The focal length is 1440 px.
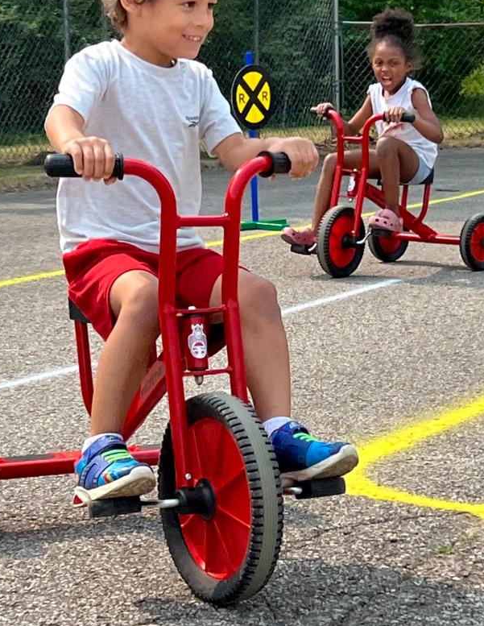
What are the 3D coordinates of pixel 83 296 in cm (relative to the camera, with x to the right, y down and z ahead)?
(-42, -4, 382)

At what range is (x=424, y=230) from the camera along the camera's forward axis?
29.9ft

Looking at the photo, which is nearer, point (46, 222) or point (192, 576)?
point (192, 576)

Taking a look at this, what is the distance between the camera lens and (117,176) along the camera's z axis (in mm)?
3307

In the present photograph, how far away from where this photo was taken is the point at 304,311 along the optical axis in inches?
296

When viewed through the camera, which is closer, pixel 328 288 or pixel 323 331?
pixel 323 331

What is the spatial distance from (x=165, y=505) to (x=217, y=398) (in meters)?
0.29

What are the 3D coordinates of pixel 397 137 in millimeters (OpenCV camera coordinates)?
(992, -1121, 9216)

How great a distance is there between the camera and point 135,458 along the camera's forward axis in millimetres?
3634

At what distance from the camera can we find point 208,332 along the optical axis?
367 cm

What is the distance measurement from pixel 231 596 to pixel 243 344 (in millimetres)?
643

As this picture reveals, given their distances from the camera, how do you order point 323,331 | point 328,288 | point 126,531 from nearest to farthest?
point 126,531 < point 323,331 < point 328,288

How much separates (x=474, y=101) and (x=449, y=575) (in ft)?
65.4

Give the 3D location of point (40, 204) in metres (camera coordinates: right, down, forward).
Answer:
(-1.88, -1.01, 13.51)

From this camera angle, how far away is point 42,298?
26.6 feet

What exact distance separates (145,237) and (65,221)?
230 millimetres

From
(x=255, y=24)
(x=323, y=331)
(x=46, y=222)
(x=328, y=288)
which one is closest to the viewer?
(x=323, y=331)

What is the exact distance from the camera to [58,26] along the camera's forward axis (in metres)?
18.3

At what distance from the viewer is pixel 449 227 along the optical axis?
10.8m

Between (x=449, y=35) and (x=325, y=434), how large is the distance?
19.8 m

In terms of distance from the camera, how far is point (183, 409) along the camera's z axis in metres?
3.47

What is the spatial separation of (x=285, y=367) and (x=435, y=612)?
720 millimetres

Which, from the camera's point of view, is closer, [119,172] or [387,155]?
[119,172]
